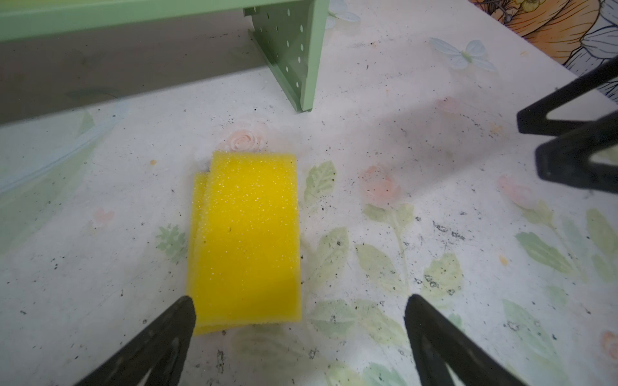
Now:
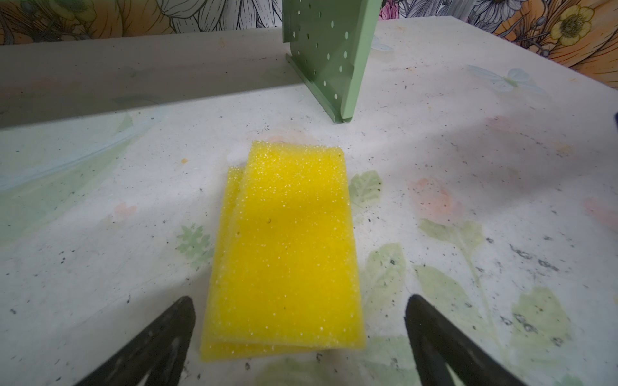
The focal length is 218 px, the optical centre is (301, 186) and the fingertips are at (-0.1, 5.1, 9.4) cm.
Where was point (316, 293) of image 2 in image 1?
[267, 285]
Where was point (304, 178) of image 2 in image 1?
[259, 187]
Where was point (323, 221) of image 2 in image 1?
[274, 226]
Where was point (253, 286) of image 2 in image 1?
[218, 284]
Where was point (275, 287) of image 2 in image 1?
[235, 283]
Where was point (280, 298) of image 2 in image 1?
[240, 292]
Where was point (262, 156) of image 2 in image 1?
[223, 168]
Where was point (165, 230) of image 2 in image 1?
[144, 231]
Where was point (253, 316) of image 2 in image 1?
[219, 307]
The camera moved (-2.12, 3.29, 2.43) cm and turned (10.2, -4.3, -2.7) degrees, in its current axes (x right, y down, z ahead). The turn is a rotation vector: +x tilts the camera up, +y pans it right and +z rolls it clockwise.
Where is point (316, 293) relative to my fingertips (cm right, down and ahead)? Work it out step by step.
Same point in image 1: (267, 285)
Lens distortion: small
Corrected for the turn = (267, 285) rotated by (-10.2, 4.3, 2.7) degrees = (275, 334)
Parallax in x = 275 − 316 = -41 px
Pixels from centre = 275 − 301 = -26 px
Depth = (focal length × move right − pixels from centre × move ahead) / parallax = (218 × (-2.12) − (-26) × 2.43) / (-41) = (-462.16 − (-63.18)) / (-41) = -398.98 / (-41) = 9.7 cm
Right of the camera ≈ 0.7 cm
Down from the camera ≈ 4.5 cm
From the fingertips = (right, down, depth) − fingertips = (0.7, 4.5, 9.7) − (-0.1, 5.1, 9.4) = (0.8, -0.6, 0.3) cm
If I closed now, would that point be between the fingertips? maybe
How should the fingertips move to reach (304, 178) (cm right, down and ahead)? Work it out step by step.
Same point in image 1: (259, 187)
Lens distortion: small
Corrected for the turn = (259, 187) rotated by (-10.2, 4.3, 2.7) degrees = (274, 224)
Parallax in y = 224 − 178 = 46 px
Pixels from centre = 224 − 186 = 38 px
Depth = (focal length × move down − pixels from centre × move ahead) / parallax = (218 × 3.29 − 38 × 2.43) / 46 = (717.22 − 92.34) / 46 = 624.88 / 46 = 13.6 cm
Right of the camera = (x − centre x) × depth / focal length = (304 − 301) × 13.6 / 218 = 0.2 cm
Down from the camera = (y − centre y) × depth / focal length = (178 − 186) × 13.6 / 218 = -0.5 cm
From the fingertips = (right, down, depth) − fingertips = (0.2, -0.5, 13.6) − (-0.1, 5.1, 9.4) = (0.3, -5.6, 4.2) cm
If I closed now, would that point be between the fingertips? no
